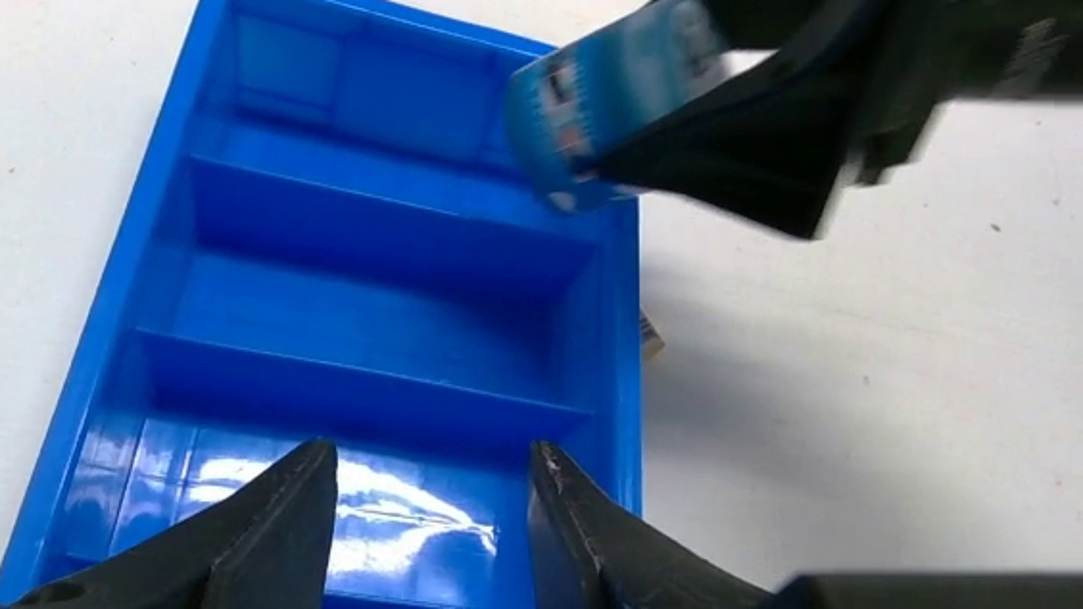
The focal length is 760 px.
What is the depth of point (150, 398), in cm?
31.4
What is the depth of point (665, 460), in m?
0.376
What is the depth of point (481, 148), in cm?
40.3
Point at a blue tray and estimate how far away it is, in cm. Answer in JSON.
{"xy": [340, 266], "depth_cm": 37.0}
